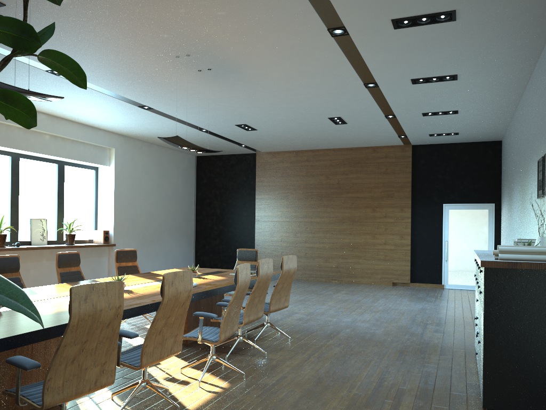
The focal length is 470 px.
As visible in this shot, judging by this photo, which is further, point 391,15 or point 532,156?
point 532,156

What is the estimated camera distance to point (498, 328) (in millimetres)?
3841

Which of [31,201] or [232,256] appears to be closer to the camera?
[31,201]

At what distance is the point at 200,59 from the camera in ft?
20.7

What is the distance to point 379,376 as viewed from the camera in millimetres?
4764

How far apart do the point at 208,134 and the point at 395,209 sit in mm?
5207

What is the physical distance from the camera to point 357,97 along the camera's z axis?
8.04 m

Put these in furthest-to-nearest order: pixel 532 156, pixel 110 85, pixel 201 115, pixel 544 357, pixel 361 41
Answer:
pixel 201 115 → pixel 110 85 → pixel 532 156 → pixel 361 41 → pixel 544 357

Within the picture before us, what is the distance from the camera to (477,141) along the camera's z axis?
38.6 ft

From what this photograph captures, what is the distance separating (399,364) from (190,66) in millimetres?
4733

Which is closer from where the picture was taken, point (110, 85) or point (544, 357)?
point (544, 357)

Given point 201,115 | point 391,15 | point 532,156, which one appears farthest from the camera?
point 201,115

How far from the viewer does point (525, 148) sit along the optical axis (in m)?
7.33

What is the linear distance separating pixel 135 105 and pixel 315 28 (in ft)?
15.1

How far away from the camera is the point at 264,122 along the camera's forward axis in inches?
394

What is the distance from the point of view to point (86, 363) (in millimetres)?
2985

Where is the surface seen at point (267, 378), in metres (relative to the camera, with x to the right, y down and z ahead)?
(-0.05, 1.49, 4.65)

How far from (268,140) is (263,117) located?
98.2 inches

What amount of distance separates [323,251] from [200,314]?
29.7 ft

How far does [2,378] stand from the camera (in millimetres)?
3539

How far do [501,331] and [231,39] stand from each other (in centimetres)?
426

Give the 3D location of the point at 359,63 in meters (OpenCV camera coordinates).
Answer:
(1.17, -2.21, 6.40)

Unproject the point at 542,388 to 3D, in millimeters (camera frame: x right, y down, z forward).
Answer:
(2125, 1276, 3724)
